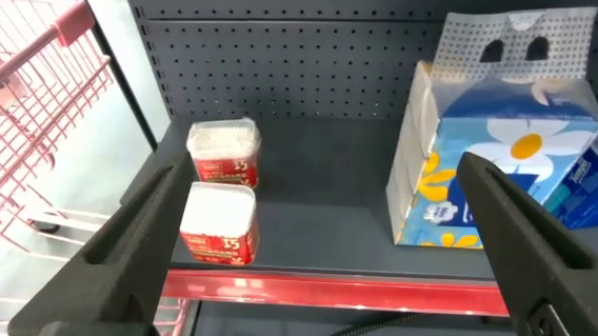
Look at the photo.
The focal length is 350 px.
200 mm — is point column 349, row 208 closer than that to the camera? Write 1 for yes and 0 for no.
0
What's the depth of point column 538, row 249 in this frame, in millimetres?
85
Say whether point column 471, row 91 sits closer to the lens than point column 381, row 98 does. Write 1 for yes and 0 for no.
1
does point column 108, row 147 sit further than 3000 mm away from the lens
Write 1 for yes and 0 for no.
0
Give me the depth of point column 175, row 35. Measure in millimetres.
520
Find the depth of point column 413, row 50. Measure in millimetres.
512
